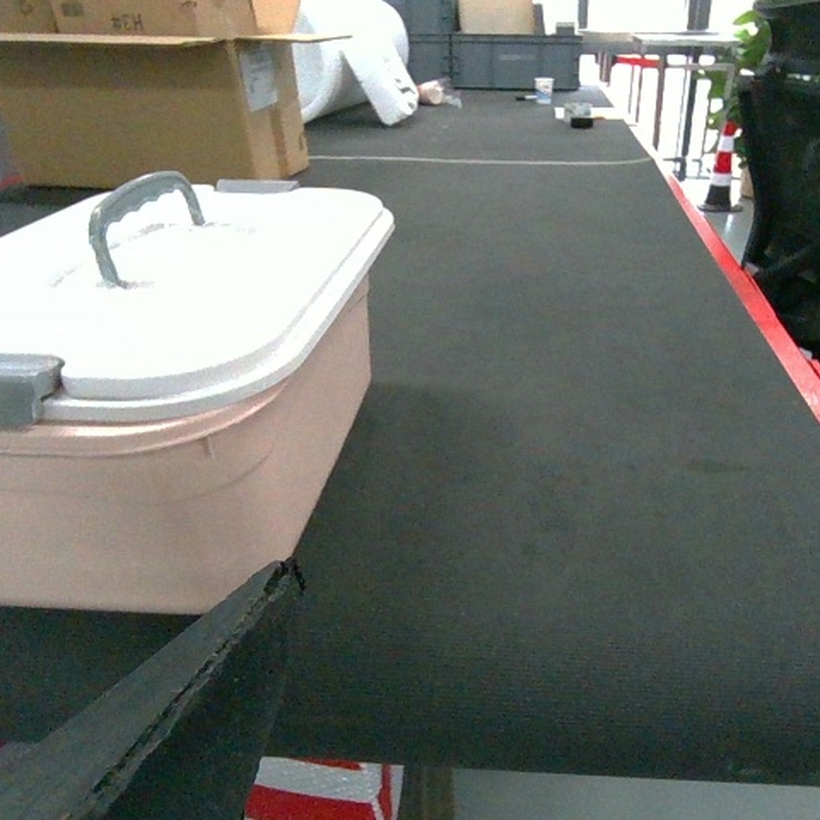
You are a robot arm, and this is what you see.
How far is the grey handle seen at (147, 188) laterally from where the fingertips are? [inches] Left 9.1 inches.
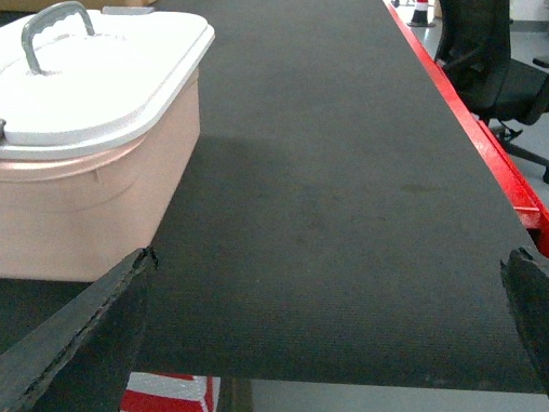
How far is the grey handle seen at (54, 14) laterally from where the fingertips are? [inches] Left 9.1 inches.
